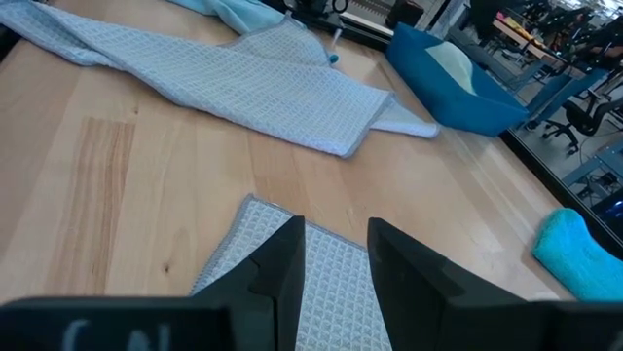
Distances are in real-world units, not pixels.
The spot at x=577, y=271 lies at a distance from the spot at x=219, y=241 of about 39.5 cm.
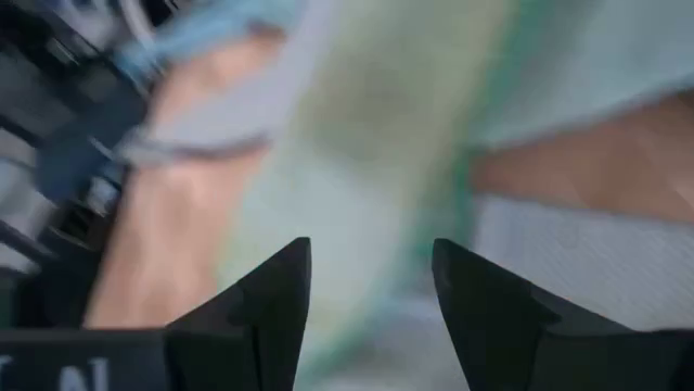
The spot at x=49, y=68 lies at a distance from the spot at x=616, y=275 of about 87.2 cm.
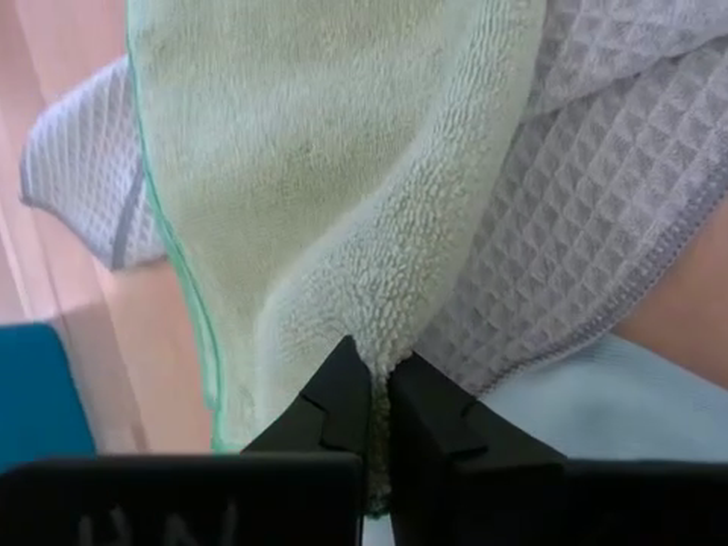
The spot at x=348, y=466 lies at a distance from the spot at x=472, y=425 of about 3.5 cm.
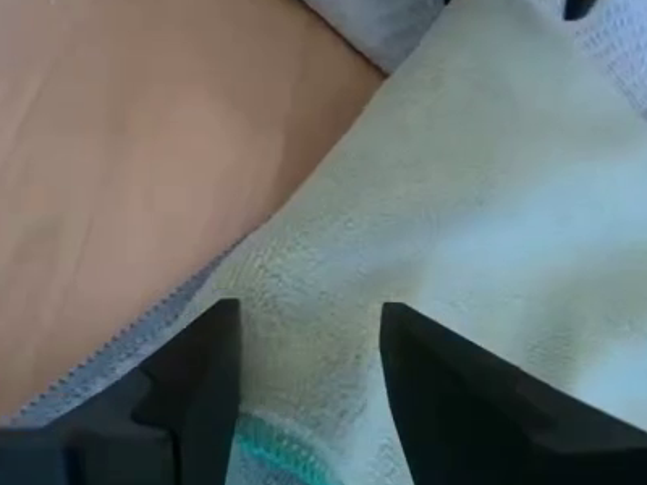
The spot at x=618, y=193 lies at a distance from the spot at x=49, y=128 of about 18.7 cm.
